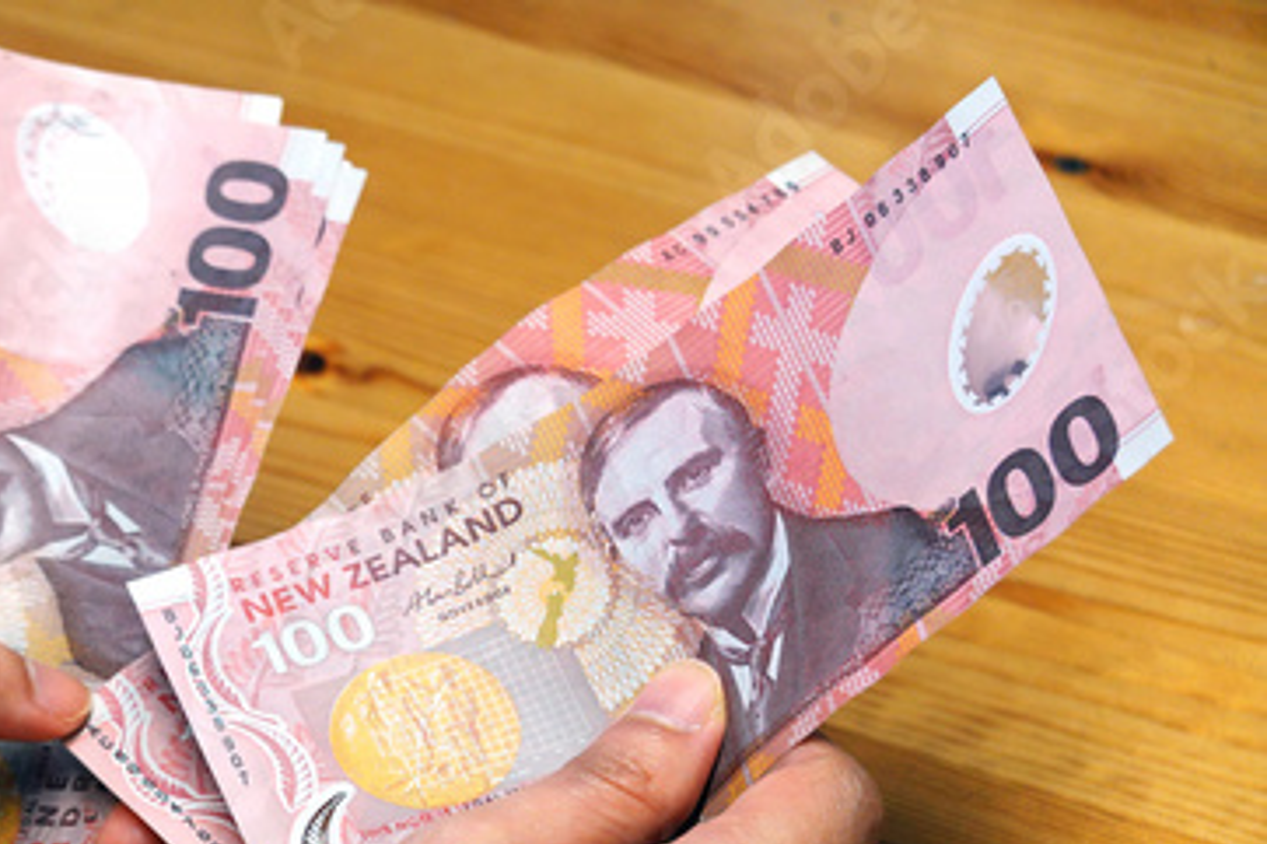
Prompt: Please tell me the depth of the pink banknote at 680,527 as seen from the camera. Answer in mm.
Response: It's roughly 349 millimeters from the lens.

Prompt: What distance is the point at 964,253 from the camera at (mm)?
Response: Roughly 331 millimeters.

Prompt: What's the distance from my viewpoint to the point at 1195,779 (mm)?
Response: Approximately 370 millimeters.

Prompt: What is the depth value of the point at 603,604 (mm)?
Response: Looks like 349 millimeters.

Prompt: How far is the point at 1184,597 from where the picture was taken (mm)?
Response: It's about 391 millimeters away.

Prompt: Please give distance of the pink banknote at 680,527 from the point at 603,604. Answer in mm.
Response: 17 millimeters or so.

